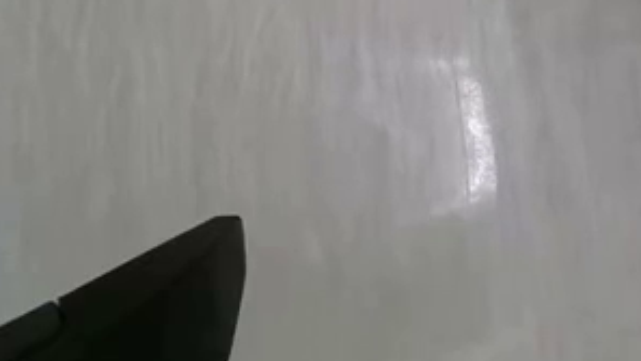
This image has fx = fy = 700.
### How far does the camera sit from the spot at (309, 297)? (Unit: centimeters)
24.7 centimeters

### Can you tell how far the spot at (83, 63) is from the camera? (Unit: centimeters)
25.9 centimeters

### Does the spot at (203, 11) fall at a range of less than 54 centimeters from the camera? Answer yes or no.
yes

